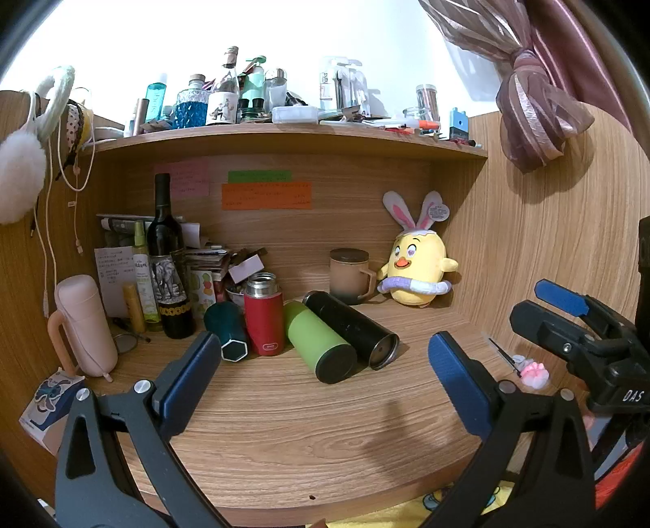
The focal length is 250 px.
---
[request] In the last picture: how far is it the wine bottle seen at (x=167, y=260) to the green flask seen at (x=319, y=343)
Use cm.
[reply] A string stretched from the wine bottle seen at (x=167, y=260) to the green flask seen at (x=319, y=343) would measure 28.1 cm.
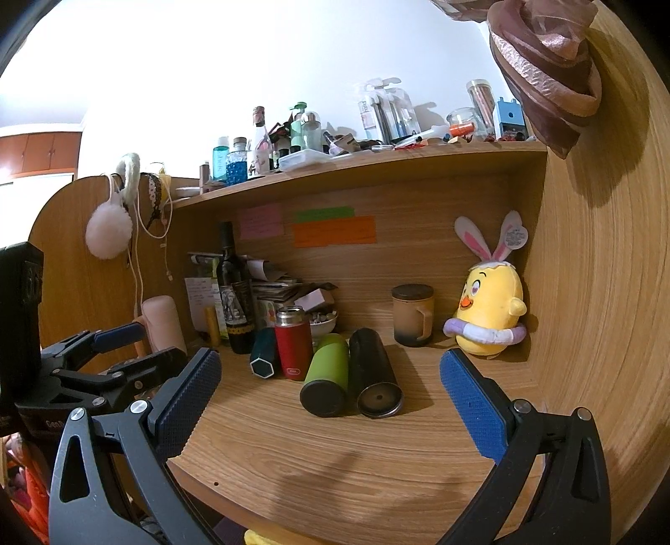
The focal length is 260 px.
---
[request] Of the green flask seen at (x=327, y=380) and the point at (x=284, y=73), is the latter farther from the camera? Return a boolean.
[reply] True
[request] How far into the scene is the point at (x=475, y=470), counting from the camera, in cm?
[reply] The point at (x=475, y=470) appears at a camera distance of 18.9 cm.
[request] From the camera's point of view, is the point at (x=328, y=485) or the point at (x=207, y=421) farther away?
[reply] In terms of distance to the camera, between the point at (x=207, y=421) and the point at (x=328, y=485) the larger belongs to the point at (x=207, y=421).
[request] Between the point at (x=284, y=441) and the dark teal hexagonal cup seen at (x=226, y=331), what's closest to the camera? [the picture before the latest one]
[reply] Comparing the point at (x=284, y=441) and the dark teal hexagonal cup seen at (x=226, y=331), the smaller distance from the camera belongs to the point at (x=284, y=441).
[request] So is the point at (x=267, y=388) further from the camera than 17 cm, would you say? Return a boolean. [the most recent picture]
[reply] True
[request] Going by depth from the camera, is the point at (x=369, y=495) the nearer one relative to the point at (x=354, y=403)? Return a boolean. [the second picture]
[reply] True
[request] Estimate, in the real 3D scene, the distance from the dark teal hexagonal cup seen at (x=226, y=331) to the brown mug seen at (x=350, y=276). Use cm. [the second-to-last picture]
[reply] In the real scene, the dark teal hexagonal cup seen at (x=226, y=331) and the brown mug seen at (x=350, y=276) are separated by 29.6 cm, point to point.
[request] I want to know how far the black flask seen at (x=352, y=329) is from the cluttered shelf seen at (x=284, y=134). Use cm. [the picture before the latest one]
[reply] The distance from the black flask seen at (x=352, y=329) to the cluttered shelf seen at (x=284, y=134) is 31.5 cm.
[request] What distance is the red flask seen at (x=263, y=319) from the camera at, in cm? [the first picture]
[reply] The estimated depth of the red flask seen at (x=263, y=319) from the camera is 36.1 cm.
